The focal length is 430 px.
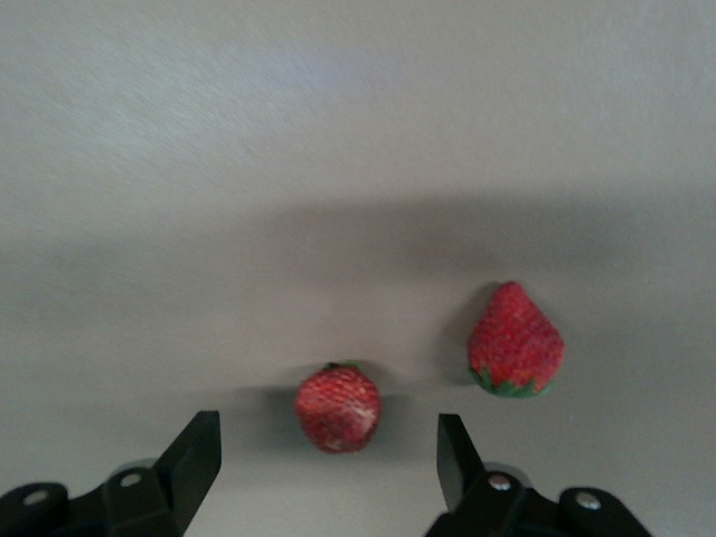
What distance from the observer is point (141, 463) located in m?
0.17

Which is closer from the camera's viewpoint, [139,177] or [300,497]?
[139,177]

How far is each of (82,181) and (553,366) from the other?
0.17 metres

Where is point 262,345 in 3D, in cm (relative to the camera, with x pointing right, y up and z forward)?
(-3.8, -2.9, 16.8)

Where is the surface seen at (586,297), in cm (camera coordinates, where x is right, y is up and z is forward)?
(8.5, -1.0, 16.2)

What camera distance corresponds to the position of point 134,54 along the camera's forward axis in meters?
0.14

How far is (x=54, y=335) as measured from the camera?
0.17m

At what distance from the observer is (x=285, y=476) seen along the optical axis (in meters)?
0.18

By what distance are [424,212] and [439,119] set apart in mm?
32

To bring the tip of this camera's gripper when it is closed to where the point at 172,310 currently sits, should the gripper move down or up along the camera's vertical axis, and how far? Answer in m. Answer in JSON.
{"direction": "up", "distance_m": 0.044}

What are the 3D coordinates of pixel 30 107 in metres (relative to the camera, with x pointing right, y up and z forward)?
(-0.114, 0.056, 0.148)

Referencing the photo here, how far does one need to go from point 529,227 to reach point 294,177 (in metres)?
0.09

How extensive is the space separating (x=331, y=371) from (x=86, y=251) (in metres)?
0.10

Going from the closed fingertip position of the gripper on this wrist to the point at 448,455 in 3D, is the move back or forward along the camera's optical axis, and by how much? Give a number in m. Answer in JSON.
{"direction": "back", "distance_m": 0.031}

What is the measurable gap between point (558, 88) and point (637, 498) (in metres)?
0.17

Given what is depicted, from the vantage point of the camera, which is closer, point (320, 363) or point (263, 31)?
point (263, 31)

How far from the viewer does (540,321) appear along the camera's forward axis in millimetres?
145

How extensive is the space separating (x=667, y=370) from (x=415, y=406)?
100mm

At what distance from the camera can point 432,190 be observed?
153mm

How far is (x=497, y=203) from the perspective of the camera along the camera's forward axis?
0.15 m

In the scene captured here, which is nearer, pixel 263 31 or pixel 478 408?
pixel 263 31

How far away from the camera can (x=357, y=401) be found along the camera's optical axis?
0.15 metres

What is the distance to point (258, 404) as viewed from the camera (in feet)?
0.57

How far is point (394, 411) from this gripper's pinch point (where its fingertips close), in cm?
2.7

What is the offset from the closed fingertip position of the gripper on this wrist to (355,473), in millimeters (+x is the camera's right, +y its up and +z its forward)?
(8, -26, 18)
